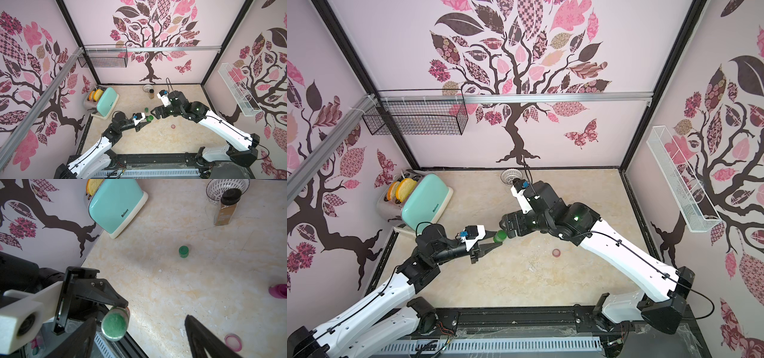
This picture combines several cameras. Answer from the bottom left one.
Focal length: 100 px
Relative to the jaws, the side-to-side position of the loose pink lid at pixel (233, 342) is 249 mm to the right.
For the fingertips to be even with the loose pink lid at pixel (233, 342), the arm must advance 94 mm.
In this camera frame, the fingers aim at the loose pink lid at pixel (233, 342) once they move down.
